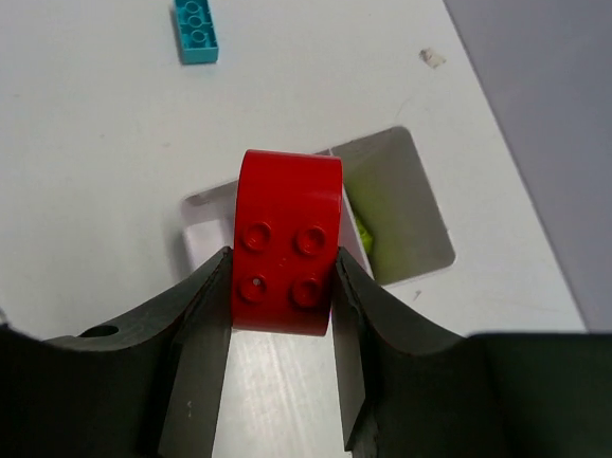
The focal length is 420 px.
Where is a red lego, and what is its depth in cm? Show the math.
Location: (287, 217)
Opposite edges: (278, 331), (293, 155)
Span in the image = sqrt((293 - 278)^2 + (331 - 155)^2) = 177 px
True span: about 5.7 cm
Depth = focal length * true span / span in the image = 420 * 5.7 / 177 = 13.5 cm
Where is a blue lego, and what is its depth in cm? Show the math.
Location: (191, 11)
Opposite edges: (178, 30), (213, 25)
Span in the image = sqrt((213 - 178)^2 + (30 - 25)^2) = 35 px
True span: about 3.2 cm
Depth = focal length * true span / span in the image = 420 * 3.2 / 35 = 38.4 cm
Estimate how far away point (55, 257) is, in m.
0.311
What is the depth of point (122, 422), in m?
0.059
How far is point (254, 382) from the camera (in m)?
0.321
